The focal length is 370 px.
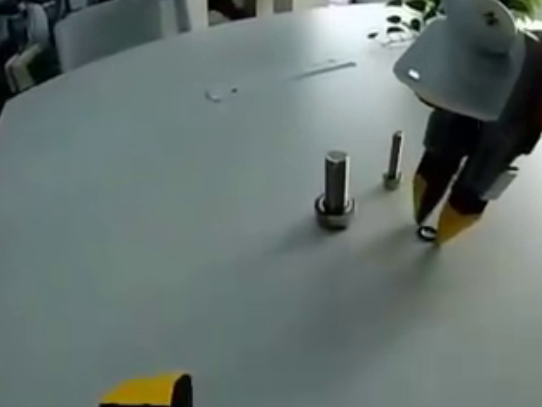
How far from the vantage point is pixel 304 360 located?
22.1cm

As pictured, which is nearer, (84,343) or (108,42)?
(84,343)

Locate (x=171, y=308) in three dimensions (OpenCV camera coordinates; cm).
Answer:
(-7.9, 7.6, 26.5)

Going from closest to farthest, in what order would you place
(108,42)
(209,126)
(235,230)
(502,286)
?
(502,286) → (235,230) → (209,126) → (108,42)

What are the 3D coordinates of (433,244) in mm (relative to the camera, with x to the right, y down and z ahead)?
(136, 34, 287)

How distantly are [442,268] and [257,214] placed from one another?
169 mm

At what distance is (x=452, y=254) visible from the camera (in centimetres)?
27.5

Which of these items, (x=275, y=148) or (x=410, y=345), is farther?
(x=275, y=148)

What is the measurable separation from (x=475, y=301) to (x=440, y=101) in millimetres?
152

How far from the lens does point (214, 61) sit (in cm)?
73.8

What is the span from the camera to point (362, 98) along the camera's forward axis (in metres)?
0.536

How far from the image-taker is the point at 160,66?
2.487 feet

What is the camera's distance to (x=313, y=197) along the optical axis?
0.351m

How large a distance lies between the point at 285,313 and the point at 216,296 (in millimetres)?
56

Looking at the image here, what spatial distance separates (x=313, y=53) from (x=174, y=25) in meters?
0.513

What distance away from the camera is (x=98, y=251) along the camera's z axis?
1.052 ft

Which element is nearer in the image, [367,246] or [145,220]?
[367,246]

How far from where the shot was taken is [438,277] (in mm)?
259

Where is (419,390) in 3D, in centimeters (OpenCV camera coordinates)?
(8.6, 11.6, 19.1)

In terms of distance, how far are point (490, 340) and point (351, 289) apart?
10.9 cm

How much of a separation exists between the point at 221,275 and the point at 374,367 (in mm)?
136

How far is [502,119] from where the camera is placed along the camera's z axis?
7.66 inches

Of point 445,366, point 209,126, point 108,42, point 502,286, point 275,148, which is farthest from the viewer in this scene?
point 108,42
